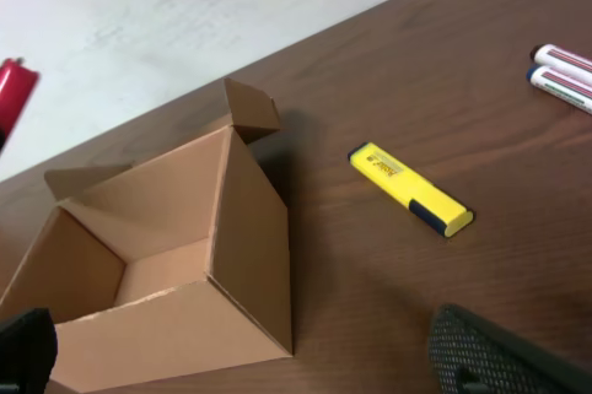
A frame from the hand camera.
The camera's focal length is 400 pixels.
<question>What is the Euclidean distance from the gripper fingertips to the yellow marker seen at column 444, row 214?</question>
<answer>Roughly 20.3 centimeters.</answer>
<question>Tell me the along-axis distance from the gripper's tips to the box seen at column 155, row 269.</question>
<answer>Close to 25.2 centimeters.</answer>
<question>Relative to where the hand is now, is the box seen at column 155, row 269 left or right?</question>
<answer>The box seen at column 155, row 269? left.</answer>
